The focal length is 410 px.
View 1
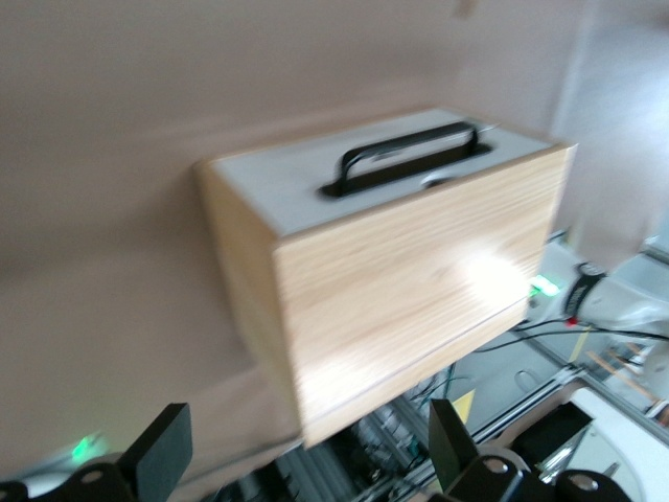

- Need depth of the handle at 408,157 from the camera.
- 39.9 cm
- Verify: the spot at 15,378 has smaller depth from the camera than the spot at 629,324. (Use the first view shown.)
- yes
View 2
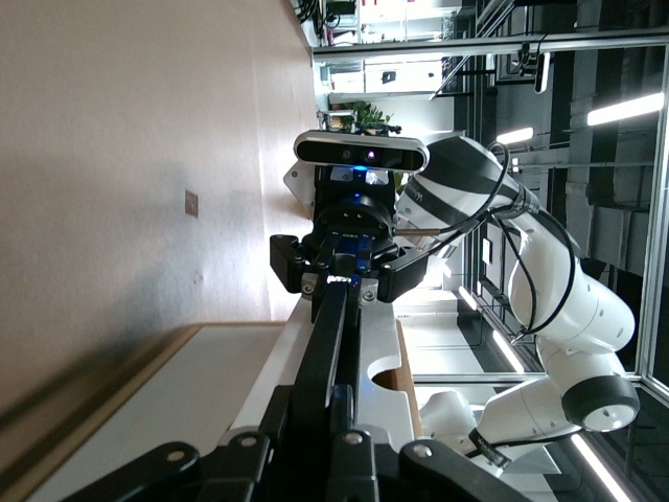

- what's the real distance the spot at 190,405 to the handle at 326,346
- 15.1 cm
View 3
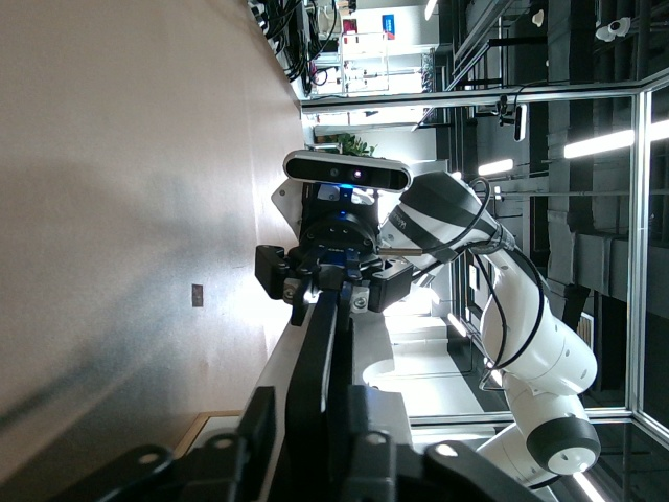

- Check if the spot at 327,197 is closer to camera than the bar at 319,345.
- no
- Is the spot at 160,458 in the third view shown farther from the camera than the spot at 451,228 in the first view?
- no
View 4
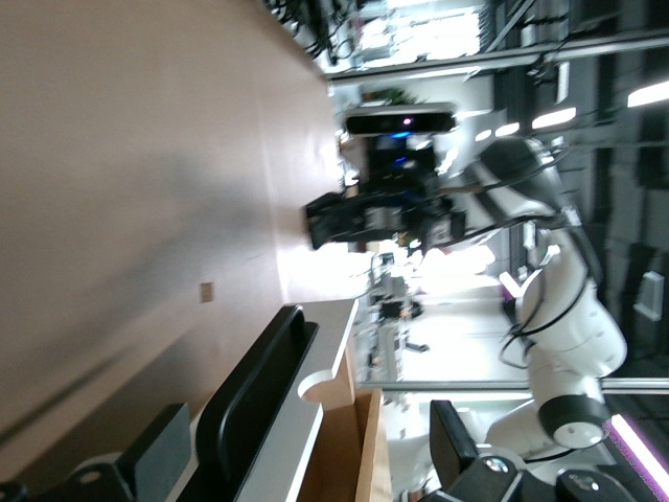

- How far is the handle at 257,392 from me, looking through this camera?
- 23.8 cm
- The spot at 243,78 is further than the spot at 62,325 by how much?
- 35.9 cm
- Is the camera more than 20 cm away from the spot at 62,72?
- yes
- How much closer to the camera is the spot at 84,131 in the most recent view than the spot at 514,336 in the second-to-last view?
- 25.0 cm
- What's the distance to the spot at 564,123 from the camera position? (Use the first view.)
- 75.6 cm
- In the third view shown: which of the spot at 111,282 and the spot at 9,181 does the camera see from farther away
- the spot at 111,282
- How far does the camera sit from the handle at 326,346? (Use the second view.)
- 17.1 cm
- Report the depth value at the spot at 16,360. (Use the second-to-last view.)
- 20.0 cm
